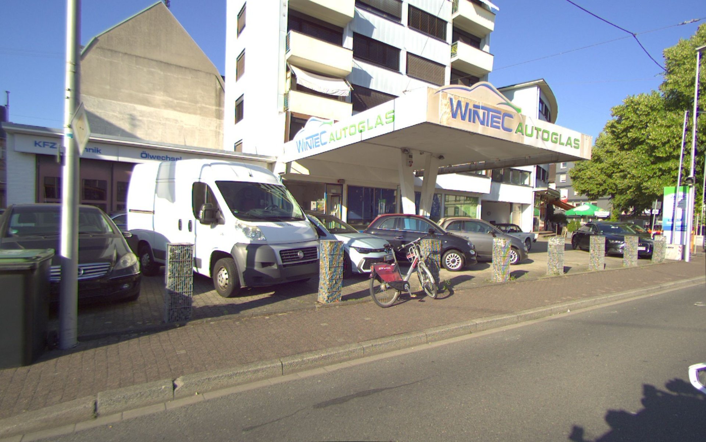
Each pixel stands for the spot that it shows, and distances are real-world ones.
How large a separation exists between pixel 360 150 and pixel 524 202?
19211 mm

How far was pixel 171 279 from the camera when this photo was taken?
4.76 metres

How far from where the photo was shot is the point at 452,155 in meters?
15.8

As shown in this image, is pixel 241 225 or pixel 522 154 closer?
pixel 241 225

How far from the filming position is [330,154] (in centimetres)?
1661

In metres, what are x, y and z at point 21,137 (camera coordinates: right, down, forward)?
(-11.70, -2.88, 12.67)

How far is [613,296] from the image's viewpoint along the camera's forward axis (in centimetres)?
784

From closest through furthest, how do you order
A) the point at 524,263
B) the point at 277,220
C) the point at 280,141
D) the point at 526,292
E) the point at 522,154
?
the point at 277,220 < the point at 526,292 < the point at 524,263 < the point at 522,154 < the point at 280,141

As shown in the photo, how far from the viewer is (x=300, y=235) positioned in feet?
22.4

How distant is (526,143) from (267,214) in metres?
8.38

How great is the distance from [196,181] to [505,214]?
27816 mm

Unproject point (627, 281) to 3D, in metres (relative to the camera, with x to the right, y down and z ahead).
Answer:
(6.69, 1.37, 8.92)

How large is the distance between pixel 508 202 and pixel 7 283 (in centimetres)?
2947

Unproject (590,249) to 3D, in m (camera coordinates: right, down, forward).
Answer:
(7.27, 0.76, 11.21)

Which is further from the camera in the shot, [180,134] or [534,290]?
[180,134]

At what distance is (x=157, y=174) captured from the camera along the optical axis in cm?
765

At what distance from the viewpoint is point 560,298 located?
6879 mm

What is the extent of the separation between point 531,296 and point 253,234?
5.29 metres

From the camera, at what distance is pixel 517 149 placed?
45.5 ft

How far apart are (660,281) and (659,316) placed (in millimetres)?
3998

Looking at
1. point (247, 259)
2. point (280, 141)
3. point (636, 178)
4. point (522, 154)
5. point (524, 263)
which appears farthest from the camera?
point (636, 178)

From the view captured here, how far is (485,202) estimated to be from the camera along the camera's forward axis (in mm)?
31132

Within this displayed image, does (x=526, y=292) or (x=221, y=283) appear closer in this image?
(x=221, y=283)
